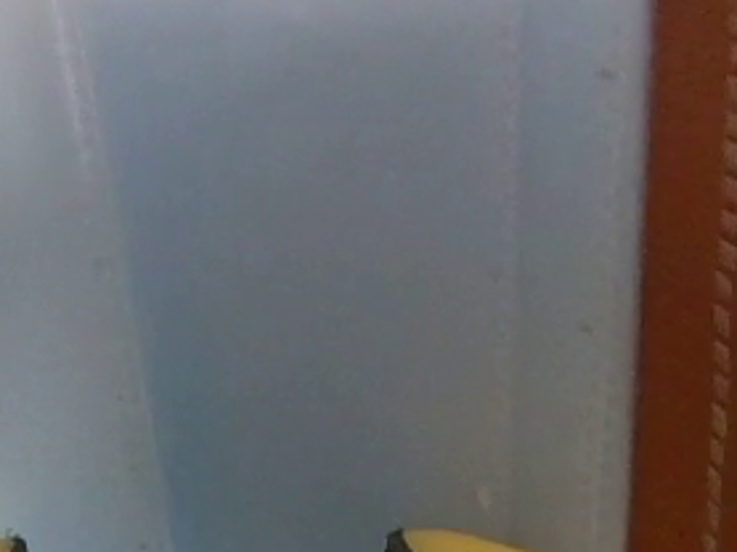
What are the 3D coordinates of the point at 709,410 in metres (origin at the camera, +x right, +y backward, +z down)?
(0.032, -0.105, 0.012)

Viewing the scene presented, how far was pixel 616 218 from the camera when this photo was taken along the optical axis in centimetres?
10.3

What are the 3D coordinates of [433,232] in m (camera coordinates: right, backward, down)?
(0.006, -0.104, -0.004)

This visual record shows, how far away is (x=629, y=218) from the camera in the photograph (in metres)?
0.103

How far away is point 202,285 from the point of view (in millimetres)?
107

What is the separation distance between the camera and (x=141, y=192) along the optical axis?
0.106 meters

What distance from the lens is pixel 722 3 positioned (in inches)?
3.88

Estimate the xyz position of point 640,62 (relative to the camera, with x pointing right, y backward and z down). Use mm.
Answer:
(25, -100, -20)

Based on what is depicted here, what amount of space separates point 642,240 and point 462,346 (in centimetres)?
2.0

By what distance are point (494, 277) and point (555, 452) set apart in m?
0.018

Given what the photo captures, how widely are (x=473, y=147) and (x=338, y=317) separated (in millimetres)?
21

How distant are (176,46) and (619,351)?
5.3cm

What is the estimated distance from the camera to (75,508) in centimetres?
11.4

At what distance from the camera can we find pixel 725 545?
107 millimetres

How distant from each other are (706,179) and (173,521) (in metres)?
0.064

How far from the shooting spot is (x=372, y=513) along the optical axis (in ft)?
0.360

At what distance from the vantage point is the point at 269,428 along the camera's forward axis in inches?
4.30
